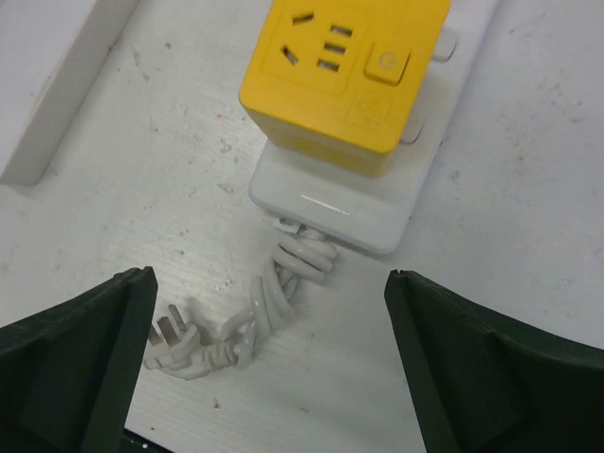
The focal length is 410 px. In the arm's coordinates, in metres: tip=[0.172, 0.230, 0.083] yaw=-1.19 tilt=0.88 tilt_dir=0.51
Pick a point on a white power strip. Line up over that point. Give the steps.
White power strip: at (355, 206)
Where the gripper would land: (289, 260)
Gap right in the image ≈ 0.033 m
Gap up in the image ≈ 0.028 m
Image right, in the arm's axes = (cos(yaw), sin(yaw)) = (cos(-1.19), sin(-1.19)) = (0.372, -0.928)
Image up, in the arm's axes = (-sin(yaw), cos(yaw)) = (0.928, 0.372)
Move = gap right × image right + gap up × image up = 0.033 × (0.372, -0.928) + 0.028 × (0.928, 0.372) = (0.038, -0.020) m
Goal = tip + move = (0.172, 0.230) + (0.038, -0.020) = (0.210, 0.210) m
Distance to move = √(0.038² + (-0.020)²) = 0.043 m
Already lined up (within 0.02 m)? 0.043 ≥ 0.02, so no
